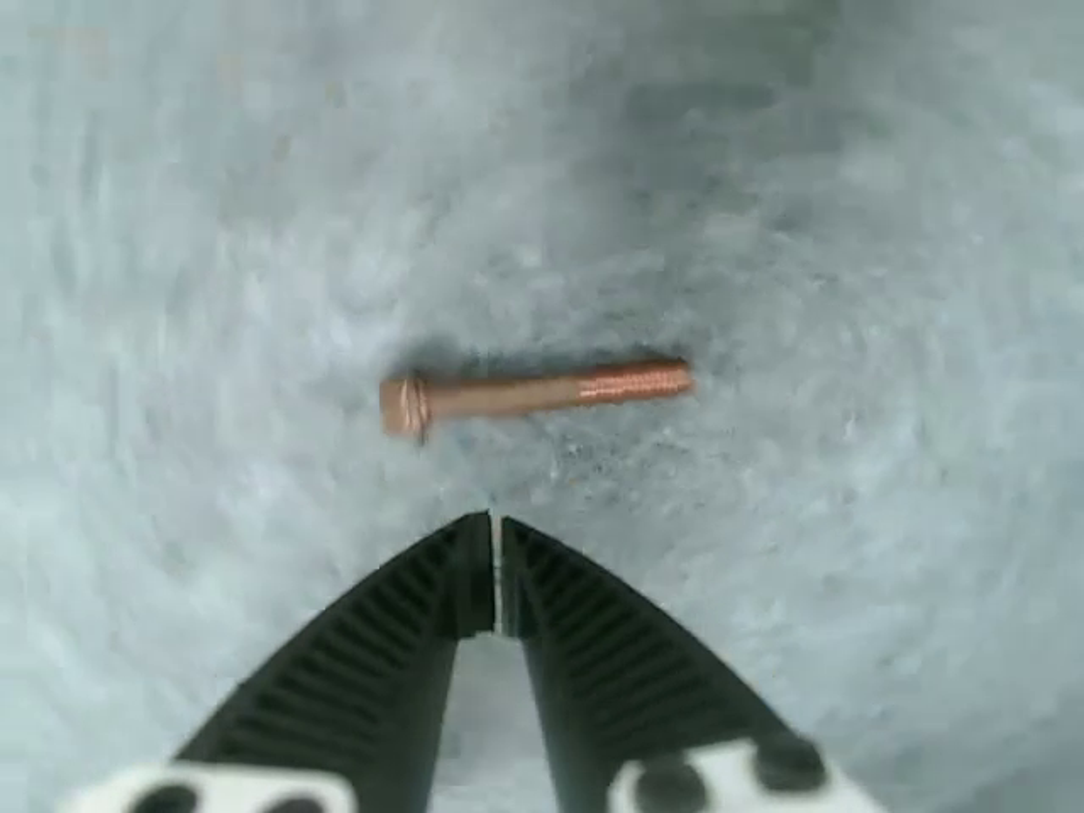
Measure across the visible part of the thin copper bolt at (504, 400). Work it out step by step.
Real size ≈ 7.8 cm
Endpoints: (381, 409), (689, 389)
Apparent size = √((689 - 381)² + (409 - 389)²) = 309 px
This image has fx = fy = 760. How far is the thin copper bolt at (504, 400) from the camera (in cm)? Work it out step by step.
Distance = focal length · real size / apparent size = 760 · 7.8 / 309 = 19.2 cm
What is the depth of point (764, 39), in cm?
16.5
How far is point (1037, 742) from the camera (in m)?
0.249
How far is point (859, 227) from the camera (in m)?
0.181
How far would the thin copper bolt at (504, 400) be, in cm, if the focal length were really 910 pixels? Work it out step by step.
Distance = focal length · real size / apparent size = 910 · 7.8 / 309 = 23.0 cm
